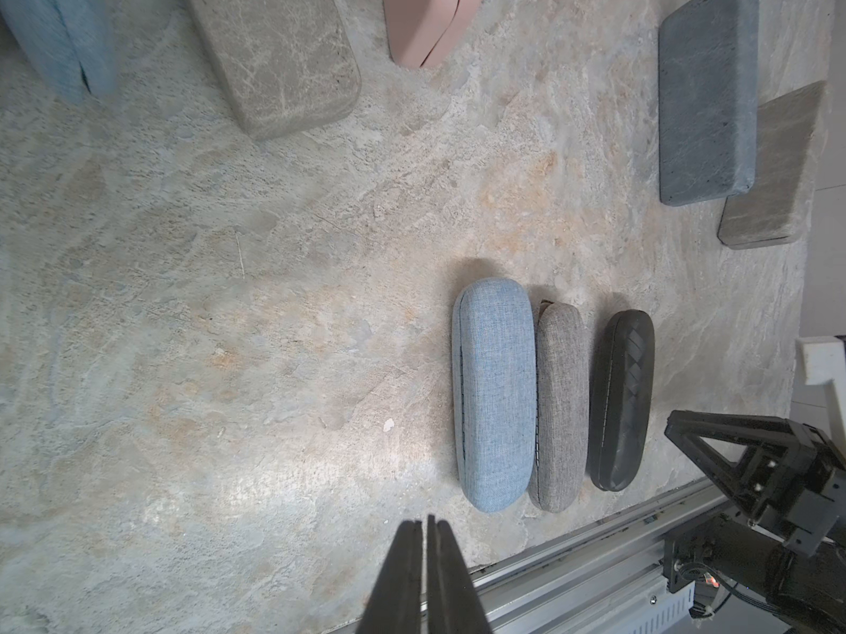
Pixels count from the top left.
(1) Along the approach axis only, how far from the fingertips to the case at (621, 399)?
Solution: 18.2 centimetres
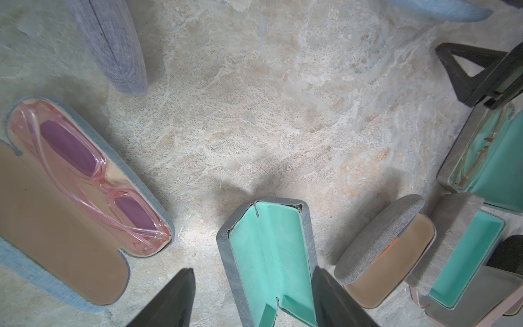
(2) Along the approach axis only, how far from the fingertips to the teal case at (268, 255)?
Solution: 10.5 centimetres
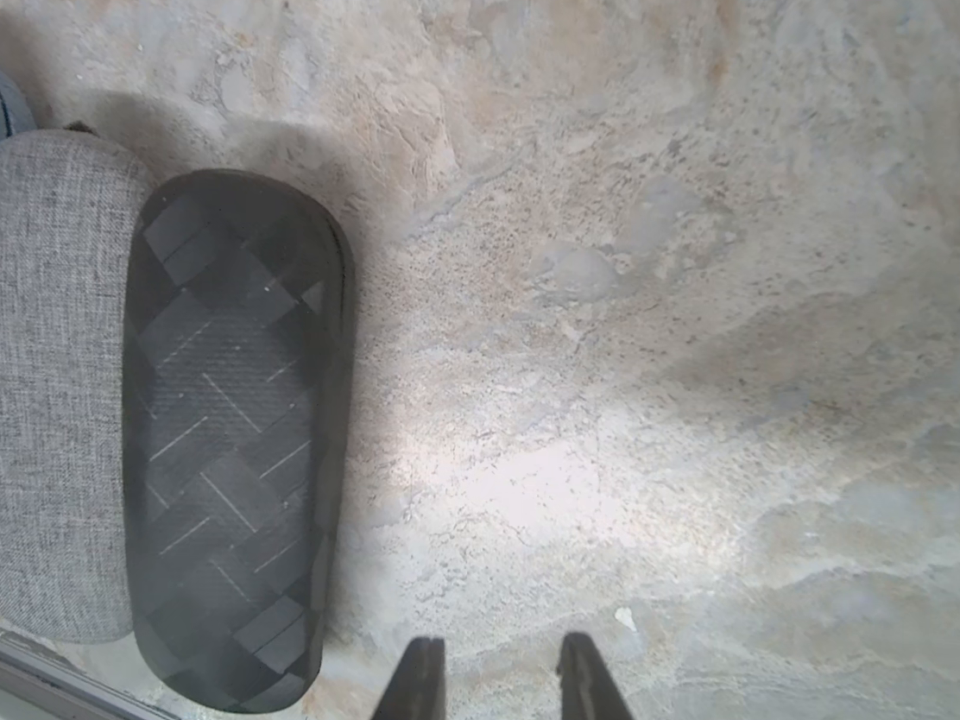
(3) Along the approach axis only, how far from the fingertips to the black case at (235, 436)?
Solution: 6.4 centimetres
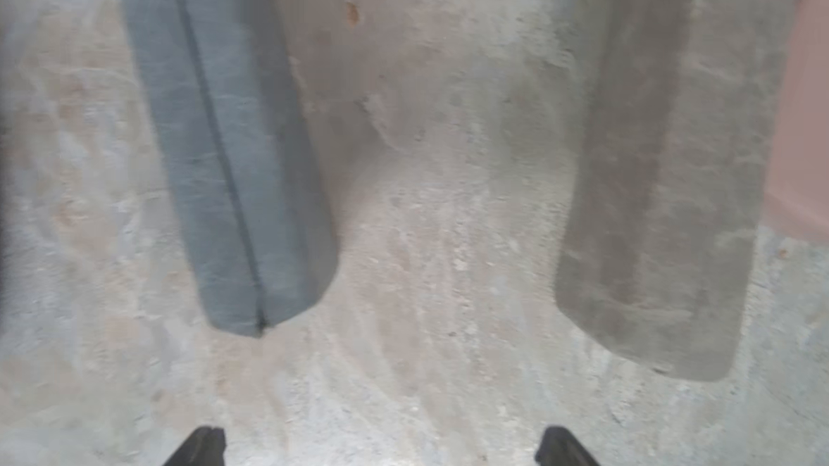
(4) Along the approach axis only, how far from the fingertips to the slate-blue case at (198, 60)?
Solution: 6.8 centimetres
